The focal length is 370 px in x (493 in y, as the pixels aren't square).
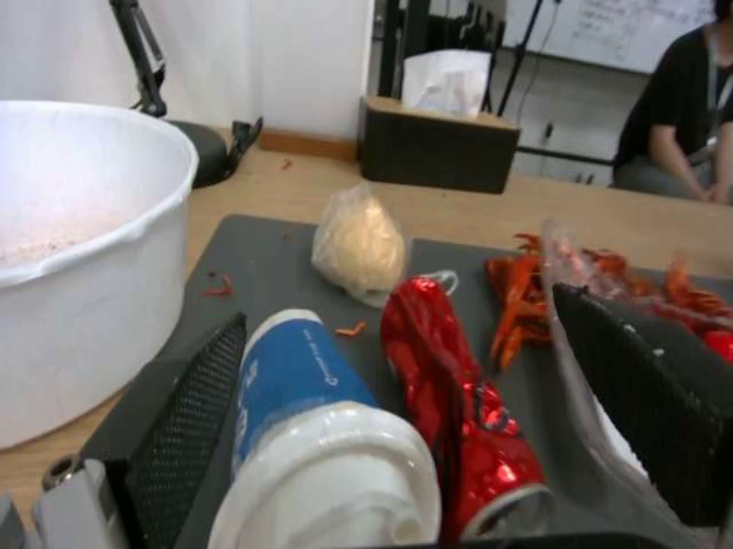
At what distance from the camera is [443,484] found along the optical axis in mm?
199

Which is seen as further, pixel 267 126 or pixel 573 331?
pixel 267 126

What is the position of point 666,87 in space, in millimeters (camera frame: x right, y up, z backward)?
(1313, 632, -1585)

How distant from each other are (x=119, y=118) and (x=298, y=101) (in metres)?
0.294

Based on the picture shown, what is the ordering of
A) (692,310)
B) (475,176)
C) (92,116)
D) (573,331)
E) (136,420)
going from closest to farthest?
(136,420) < (573,331) < (92,116) < (692,310) < (475,176)

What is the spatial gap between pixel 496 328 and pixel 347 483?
25.4cm

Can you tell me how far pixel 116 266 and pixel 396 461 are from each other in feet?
0.593

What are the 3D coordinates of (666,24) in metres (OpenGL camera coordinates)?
(1.781, 1.137, -2.153)

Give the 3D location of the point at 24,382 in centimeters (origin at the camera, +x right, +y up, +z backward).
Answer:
(-17.9, -4.0, -19.4)

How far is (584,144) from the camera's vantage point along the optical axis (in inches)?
105.54

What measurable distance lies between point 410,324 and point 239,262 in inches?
8.02

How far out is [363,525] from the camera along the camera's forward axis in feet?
0.468

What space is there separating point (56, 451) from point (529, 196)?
2.107ft

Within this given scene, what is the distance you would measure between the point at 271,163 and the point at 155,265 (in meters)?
0.353

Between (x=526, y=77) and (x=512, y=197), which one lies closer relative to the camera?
(x=512, y=197)

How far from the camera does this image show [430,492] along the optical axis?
0.155m

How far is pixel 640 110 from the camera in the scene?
5.629 feet

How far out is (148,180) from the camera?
332 millimetres

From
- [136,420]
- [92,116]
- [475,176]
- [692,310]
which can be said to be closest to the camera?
[136,420]

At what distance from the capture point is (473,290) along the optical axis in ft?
1.309

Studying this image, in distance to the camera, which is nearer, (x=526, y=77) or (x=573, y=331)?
(x=573, y=331)

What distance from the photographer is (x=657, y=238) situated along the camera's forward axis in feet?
1.869

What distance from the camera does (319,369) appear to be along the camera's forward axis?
0.191 meters
